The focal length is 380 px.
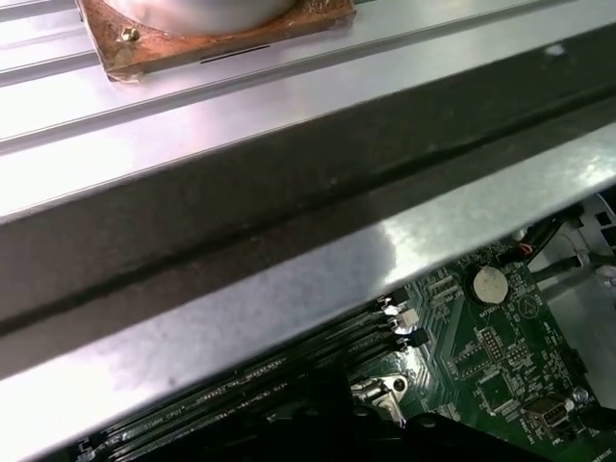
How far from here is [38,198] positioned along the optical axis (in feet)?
0.631

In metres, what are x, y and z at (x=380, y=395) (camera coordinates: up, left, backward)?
(-0.076, -0.035, -0.181)

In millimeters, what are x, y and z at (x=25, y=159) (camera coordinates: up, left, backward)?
(39, 146, -197)

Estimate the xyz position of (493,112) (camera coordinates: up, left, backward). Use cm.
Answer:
(1.4, -2.1, -4.2)

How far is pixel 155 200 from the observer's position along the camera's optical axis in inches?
1.31

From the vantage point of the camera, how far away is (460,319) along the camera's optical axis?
0.195 m

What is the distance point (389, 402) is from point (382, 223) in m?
0.166

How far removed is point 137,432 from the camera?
6.19 inches

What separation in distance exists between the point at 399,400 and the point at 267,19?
8.85 inches

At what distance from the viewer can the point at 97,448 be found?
0.492 feet

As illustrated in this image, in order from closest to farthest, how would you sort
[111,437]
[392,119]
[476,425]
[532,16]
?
1. [392,119]
2. [111,437]
3. [476,425]
4. [532,16]

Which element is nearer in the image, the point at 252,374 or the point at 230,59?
the point at 252,374

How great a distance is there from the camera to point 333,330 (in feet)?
0.593

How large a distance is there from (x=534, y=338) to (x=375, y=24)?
215mm

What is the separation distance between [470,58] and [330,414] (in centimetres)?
24.9

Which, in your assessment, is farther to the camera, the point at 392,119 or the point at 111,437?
the point at 111,437

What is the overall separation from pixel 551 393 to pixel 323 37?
0.243m

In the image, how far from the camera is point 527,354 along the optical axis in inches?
7.78

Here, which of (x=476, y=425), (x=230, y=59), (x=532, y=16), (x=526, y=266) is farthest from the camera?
(x=532, y=16)

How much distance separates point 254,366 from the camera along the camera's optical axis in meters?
0.171

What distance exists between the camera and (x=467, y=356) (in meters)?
0.191

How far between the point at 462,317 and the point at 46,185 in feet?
0.737
